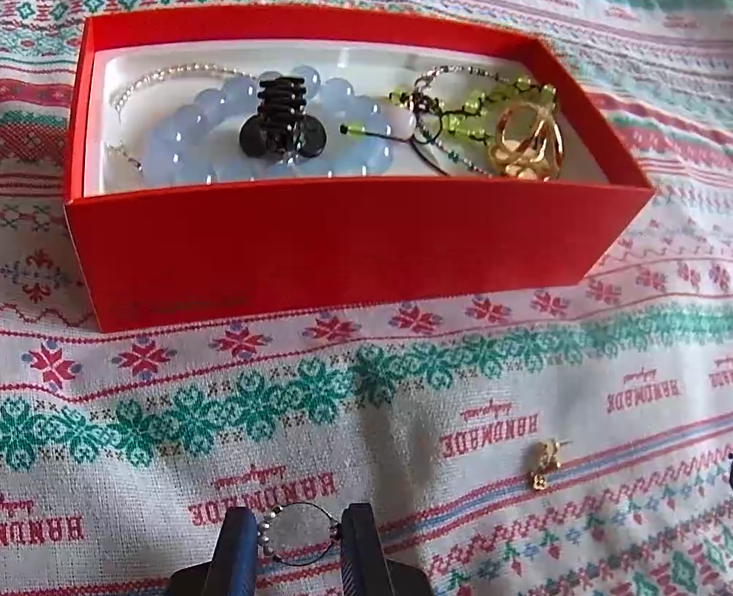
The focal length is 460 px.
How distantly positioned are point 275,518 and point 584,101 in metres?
0.187

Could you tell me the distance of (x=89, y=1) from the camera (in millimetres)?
220

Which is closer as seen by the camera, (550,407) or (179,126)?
(179,126)

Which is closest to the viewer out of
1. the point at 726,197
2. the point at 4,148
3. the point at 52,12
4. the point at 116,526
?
the point at 116,526

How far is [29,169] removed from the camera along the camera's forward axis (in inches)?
6.78

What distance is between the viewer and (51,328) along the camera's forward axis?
14.4 cm

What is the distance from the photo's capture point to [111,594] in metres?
0.108

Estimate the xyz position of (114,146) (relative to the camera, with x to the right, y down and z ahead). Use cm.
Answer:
(-7.1, -4.6, 14.2)

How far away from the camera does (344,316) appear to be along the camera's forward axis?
0.573 ft

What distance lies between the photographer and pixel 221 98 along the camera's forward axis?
161mm

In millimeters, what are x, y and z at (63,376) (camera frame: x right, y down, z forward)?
(-86, 21, 138)

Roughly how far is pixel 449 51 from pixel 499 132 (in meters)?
0.049

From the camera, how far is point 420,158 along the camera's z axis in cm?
17.5

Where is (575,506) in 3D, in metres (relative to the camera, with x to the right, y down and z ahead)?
(0.070, 0.066, 0.160)

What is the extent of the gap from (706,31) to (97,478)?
0.580 metres

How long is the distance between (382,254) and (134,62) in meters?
0.109

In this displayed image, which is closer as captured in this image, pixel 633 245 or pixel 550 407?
pixel 550 407

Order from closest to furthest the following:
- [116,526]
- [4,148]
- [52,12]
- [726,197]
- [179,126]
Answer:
[116,526]
[179,126]
[4,148]
[52,12]
[726,197]

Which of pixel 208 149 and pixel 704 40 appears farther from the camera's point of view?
pixel 704 40

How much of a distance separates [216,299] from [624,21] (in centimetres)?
44.2

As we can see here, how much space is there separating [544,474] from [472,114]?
13.0cm

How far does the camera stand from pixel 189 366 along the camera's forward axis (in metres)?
0.149

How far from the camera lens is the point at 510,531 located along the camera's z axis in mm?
148
